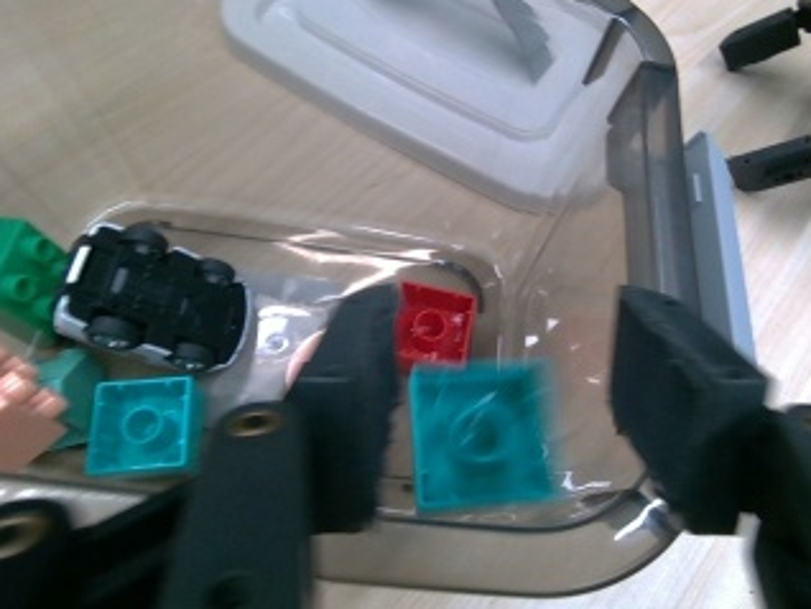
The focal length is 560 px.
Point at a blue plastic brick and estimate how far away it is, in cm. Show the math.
Position in the image: (149, 411)
Opposite edges: (142, 380), (142, 472)
Apparent size = 472 - 380 = 92 px
Physical size ~ 3.3 cm
Distance from the camera = focal length * physical size / apparent size = 560 * 3.3 / 92 = 20.1 cm
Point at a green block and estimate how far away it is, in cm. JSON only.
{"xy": [3, 273], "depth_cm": 18.8}
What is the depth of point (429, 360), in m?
0.215
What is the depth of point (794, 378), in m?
0.257
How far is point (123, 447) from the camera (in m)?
0.190
